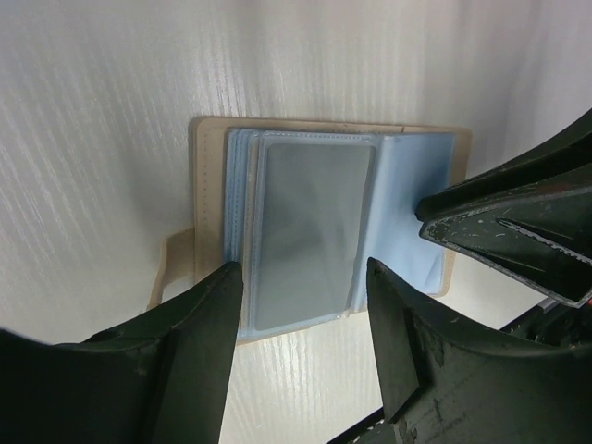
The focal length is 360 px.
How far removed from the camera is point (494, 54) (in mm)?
195

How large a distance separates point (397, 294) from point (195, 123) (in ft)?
0.297

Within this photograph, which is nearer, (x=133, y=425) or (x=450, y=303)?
(x=133, y=425)

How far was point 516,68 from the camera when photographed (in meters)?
0.209

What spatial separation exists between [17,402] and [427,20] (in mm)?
193

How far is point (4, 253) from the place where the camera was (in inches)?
4.49

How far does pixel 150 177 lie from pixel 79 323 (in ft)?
0.200

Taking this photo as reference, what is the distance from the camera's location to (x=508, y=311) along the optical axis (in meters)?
0.312

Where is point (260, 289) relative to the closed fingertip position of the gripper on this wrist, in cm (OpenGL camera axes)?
(-2.0, -1.2, -1.8)

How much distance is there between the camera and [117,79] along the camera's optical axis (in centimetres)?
11.4

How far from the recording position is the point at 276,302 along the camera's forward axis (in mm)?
174

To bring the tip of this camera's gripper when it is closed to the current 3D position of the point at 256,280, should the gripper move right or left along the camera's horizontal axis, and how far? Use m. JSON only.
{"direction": "left", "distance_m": 0.021}

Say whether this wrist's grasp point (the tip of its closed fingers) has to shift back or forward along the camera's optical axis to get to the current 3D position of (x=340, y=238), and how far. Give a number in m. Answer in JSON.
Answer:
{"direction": "forward", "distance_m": 0.029}

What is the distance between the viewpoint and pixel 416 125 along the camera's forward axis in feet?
0.605

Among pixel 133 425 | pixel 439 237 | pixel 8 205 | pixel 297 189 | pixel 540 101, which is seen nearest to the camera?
pixel 133 425

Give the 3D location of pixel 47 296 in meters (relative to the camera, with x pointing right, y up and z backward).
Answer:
(-0.088, -0.026, -0.124)

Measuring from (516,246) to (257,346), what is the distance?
0.137 metres

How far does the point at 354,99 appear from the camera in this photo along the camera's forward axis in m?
0.160

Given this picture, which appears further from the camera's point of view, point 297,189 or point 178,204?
point 297,189

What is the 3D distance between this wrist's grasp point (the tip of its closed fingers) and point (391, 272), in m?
0.038

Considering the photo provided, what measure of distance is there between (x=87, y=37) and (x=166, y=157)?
0.042 m

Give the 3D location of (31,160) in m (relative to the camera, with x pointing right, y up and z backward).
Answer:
(-0.083, 0.019, -0.110)

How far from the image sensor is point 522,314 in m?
0.330

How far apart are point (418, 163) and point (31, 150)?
165 millimetres

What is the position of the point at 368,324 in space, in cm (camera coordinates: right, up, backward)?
(4.1, -6.2, -21.9)

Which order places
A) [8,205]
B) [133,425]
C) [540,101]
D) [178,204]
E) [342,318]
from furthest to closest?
[540,101] > [342,318] > [178,204] > [8,205] > [133,425]

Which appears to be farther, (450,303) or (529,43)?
(450,303)
